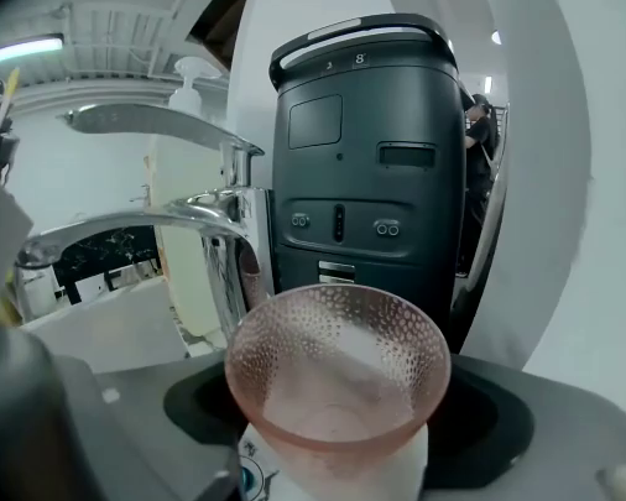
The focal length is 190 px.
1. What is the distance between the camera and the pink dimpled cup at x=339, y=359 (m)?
0.098
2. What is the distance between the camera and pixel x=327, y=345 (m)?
0.100
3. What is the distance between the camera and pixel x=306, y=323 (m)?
0.102
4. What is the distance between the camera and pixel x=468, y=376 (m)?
0.049
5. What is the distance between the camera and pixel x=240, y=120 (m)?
0.624
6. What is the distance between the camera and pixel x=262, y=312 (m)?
0.097
